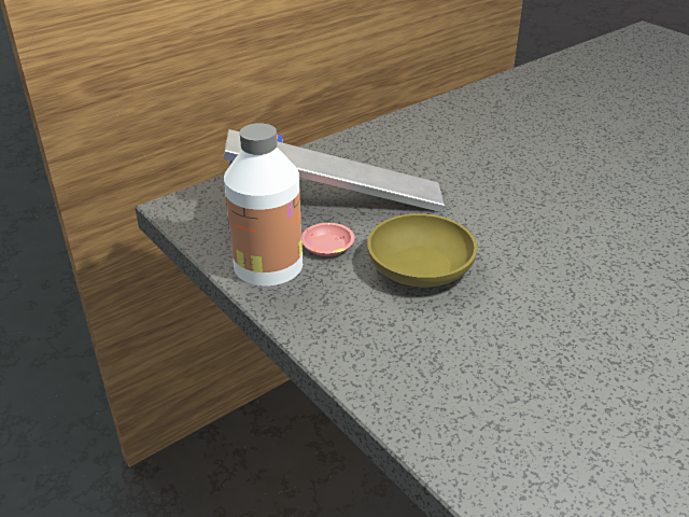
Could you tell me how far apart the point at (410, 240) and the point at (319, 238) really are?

~8.8 cm.

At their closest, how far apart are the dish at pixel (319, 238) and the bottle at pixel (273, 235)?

~0.4 cm.

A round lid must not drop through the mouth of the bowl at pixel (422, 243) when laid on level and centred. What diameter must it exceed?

~9.2 cm.

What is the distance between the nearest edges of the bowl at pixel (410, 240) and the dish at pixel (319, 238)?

~2.0 cm.

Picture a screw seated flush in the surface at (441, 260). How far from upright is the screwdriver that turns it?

~1°.

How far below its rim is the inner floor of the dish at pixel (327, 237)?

~0.8 cm.

